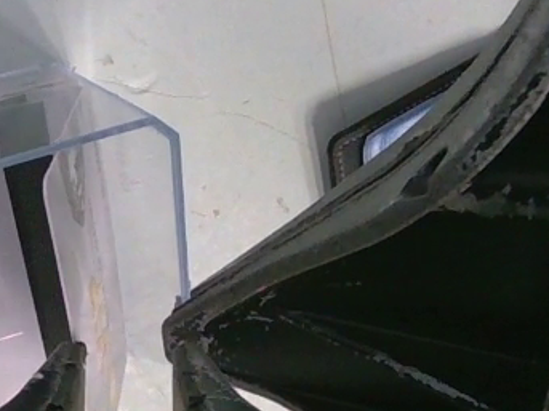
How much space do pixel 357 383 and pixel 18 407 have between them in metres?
0.07

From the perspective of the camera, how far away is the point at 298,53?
0.735 ft

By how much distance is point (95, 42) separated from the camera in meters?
0.18

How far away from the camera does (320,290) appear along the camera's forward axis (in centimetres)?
13.1

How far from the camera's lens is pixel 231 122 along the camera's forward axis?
0.719ft

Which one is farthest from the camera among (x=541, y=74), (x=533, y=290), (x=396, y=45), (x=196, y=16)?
(x=396, y=45)

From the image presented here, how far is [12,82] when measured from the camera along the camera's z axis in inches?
6.89

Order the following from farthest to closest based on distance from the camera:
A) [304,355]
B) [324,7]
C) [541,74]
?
1. [324,7]
2. [304,355]
3. [541,74]

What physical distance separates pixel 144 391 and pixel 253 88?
0.11 meters

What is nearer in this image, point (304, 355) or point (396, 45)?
point (304, 355)

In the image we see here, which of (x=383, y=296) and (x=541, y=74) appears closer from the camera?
(x=541, y=74)

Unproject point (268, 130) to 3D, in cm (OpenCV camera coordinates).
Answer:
(-0.3, -2.4, 22.8)

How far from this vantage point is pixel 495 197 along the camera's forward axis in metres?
0.10

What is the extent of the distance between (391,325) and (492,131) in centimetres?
4.6

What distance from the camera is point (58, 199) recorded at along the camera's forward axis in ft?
0.64

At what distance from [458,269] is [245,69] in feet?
0.38

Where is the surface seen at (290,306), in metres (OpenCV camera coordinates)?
(0.003, 0.020, 0.135)

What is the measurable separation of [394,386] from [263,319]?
0.03m

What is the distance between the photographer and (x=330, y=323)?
134mm

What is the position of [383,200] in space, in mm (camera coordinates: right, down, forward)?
(16, 0, 112)

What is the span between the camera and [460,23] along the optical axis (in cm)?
25.7

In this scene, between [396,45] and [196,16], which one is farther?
[396,45]

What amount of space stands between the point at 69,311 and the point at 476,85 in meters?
0.14
